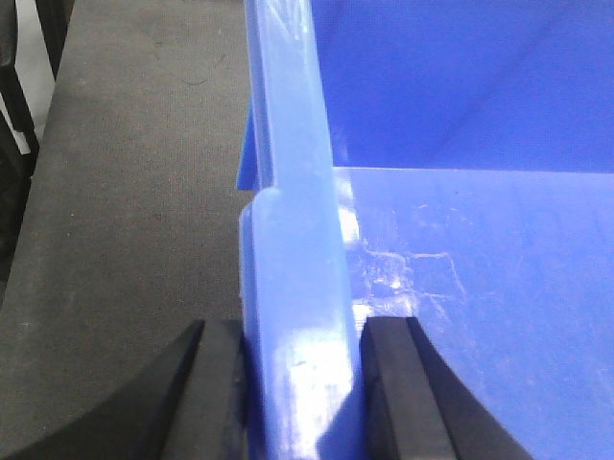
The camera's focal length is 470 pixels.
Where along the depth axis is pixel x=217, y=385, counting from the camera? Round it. Roughly 8 cm.
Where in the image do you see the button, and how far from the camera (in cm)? I don't see the button anywhere in the frame.
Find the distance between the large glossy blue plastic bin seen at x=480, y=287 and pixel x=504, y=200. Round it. approx 7 cm
